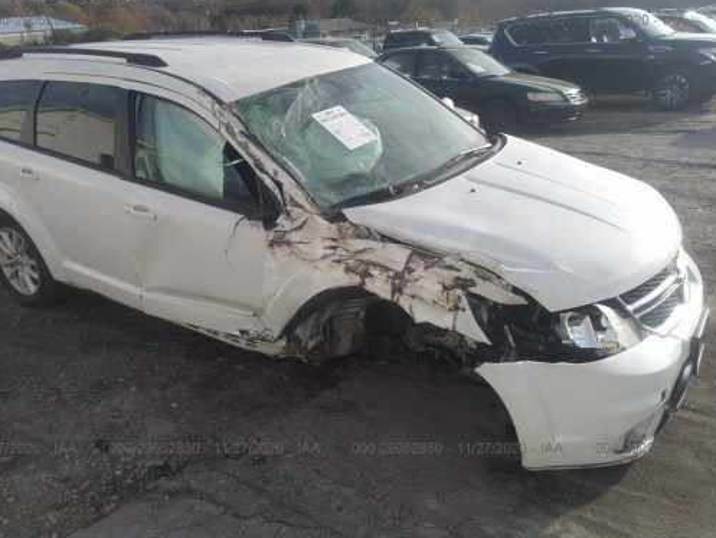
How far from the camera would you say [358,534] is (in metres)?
2.87

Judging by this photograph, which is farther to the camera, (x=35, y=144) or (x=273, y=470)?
(x=35, y=144)

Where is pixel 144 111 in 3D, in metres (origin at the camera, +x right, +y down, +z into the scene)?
(-1.20, -0.88, 3.95)

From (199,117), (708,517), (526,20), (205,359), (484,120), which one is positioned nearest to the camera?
(708,517)

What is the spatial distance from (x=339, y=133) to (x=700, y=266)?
3415mm

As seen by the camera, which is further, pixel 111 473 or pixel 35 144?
pixel 35 144

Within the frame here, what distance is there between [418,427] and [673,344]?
4.18 feet

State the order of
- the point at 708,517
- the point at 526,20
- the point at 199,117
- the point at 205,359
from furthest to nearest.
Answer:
the point at 526,20 > the point at 205,359 > the point at 199,117 > the point at 708,517

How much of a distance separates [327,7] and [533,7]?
22.5 m

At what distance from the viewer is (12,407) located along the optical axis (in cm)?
392

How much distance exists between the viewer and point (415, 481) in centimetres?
320

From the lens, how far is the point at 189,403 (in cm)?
388

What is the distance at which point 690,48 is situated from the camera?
13.2 metres

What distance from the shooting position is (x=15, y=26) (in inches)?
1291

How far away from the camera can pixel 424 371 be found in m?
4.07

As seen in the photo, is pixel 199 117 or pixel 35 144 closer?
pixel 199 117

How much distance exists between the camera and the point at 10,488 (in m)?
3.23

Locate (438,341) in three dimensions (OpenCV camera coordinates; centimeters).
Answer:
(38, 34, 339)

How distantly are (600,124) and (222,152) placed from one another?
430 inches

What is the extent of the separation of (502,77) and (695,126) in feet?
11.1

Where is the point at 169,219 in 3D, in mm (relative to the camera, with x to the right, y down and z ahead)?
(-1008, -261, 3764)

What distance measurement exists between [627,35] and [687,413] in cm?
1199

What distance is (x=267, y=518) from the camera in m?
2.98
